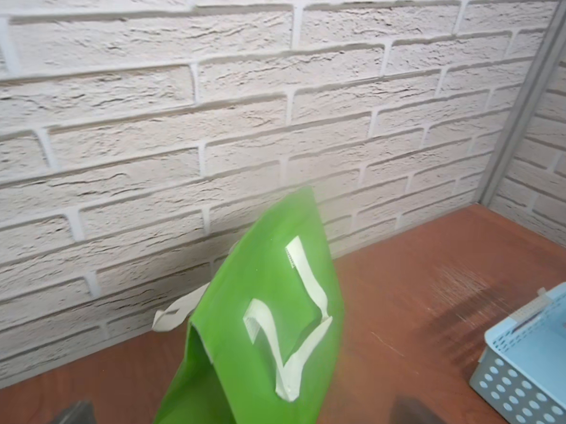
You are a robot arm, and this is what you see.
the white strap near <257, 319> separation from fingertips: 0.164m
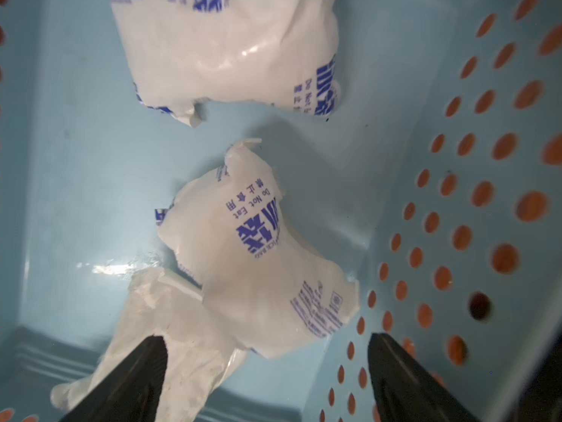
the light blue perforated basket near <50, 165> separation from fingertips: 0.143m
